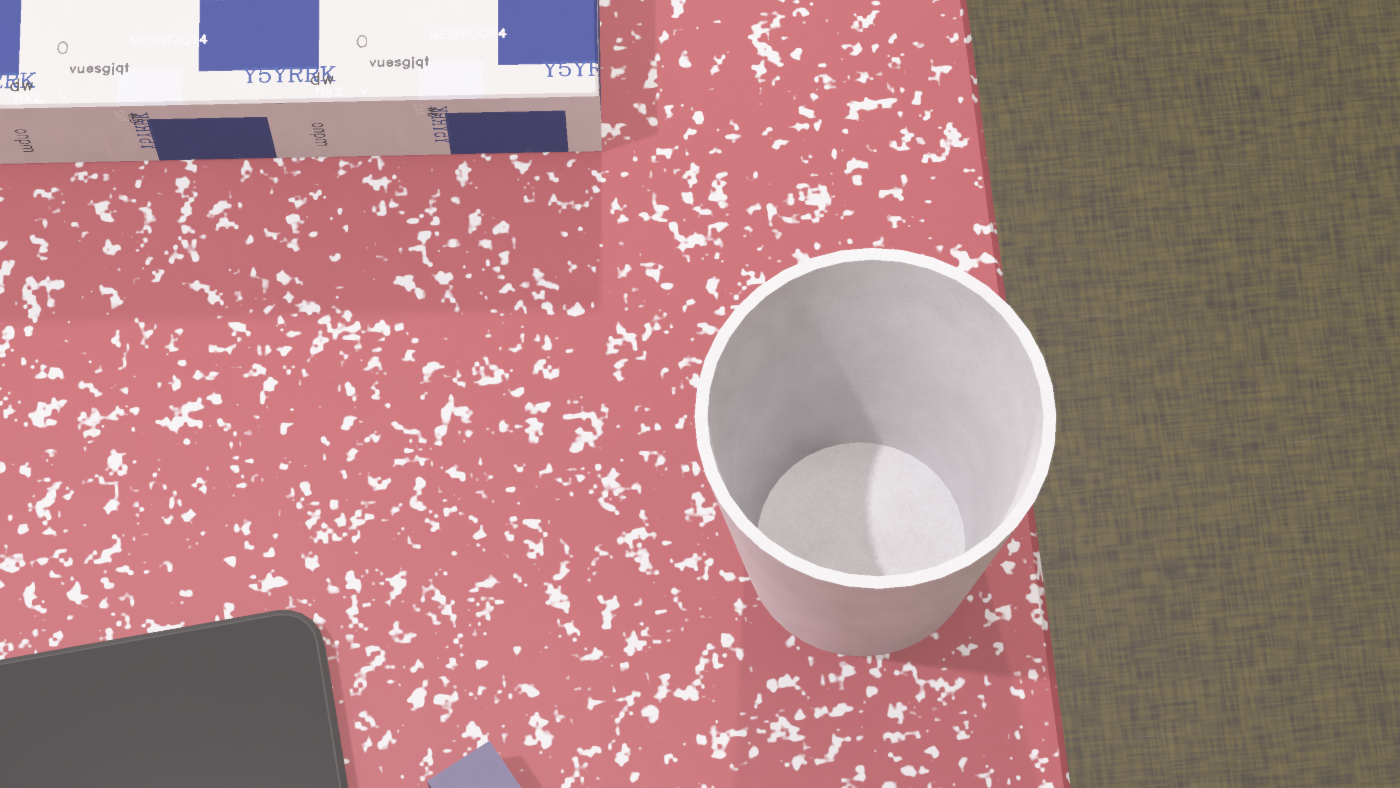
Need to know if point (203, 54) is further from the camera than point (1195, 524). Nope.
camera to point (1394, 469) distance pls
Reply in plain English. 2.06 m.
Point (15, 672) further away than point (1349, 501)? Nope.
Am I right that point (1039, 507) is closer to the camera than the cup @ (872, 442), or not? Nope.
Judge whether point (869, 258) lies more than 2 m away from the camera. Nope.
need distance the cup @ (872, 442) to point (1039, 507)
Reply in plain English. approx 0.98 m
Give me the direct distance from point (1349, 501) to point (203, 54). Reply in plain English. Approximately 1.08 m.
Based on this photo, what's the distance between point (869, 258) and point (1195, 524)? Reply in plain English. I get 1.08 m.
